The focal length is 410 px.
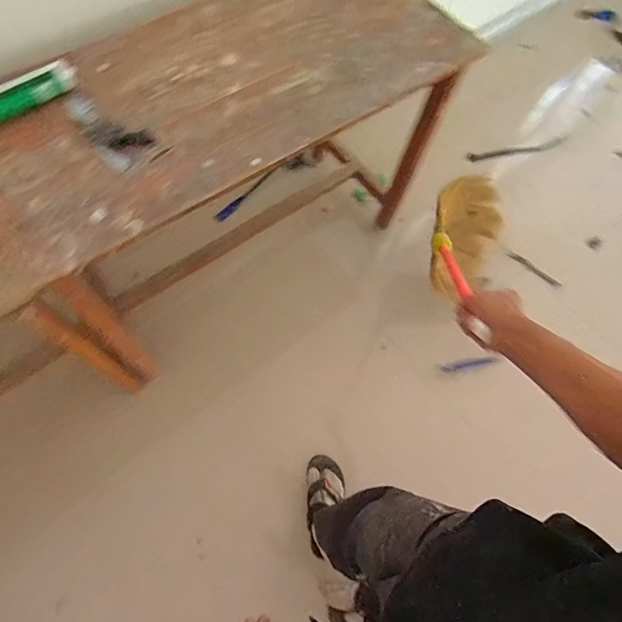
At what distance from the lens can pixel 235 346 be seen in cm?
155.5

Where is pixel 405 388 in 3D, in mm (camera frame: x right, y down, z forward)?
(321, 267, 1427)

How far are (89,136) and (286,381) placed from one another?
1.085 metres

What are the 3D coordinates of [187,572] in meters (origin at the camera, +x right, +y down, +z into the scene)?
(-0.409, 0.865, 1.330)

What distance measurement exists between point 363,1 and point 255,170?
60.0 centimetres

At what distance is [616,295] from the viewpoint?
1.697 m

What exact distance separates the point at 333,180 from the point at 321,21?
2.052 feet

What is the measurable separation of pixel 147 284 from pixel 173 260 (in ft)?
0.412

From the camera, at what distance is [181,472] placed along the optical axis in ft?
4.684

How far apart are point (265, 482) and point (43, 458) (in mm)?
754

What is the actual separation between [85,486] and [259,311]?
820 millimetres

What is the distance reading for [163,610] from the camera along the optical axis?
1.256 metres

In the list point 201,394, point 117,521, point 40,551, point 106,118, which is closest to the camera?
point 106,118

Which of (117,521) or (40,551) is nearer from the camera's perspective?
(40,551)

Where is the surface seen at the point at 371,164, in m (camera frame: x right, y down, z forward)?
(0.205, -0.500, 1.414)

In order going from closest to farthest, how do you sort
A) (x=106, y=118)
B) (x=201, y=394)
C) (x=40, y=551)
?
(x=106, y=118)
(x=40, y=551)
(x=201, y=394)

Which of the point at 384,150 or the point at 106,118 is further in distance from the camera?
the point at 384,150

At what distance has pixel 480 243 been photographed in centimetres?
135.4

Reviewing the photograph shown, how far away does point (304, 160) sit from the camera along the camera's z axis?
62.85 inches

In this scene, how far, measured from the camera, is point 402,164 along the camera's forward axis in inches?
52.24

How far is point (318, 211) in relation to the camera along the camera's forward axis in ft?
5.121

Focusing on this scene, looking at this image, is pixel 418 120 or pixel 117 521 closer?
pixel 418 120

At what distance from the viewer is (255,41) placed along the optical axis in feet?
2.886
